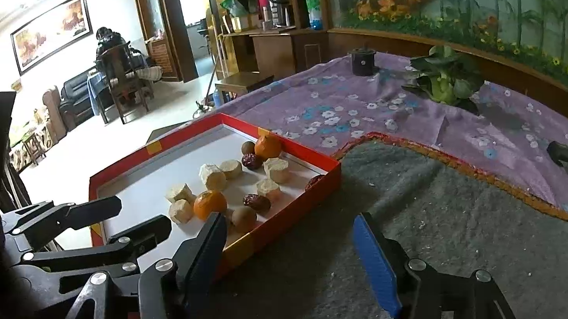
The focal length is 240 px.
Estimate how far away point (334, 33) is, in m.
1.40
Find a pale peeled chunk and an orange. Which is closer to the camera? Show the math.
Pale peeled chunk: pixel (213, 178), depth ≈ 25.7 cm
Orange: pixel (209, 201), depth ≈ 21.6 cm
Comparison: 21.6 < 25.7
Closer to the camera: orange
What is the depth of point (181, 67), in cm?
330.1
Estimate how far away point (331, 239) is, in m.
0.20
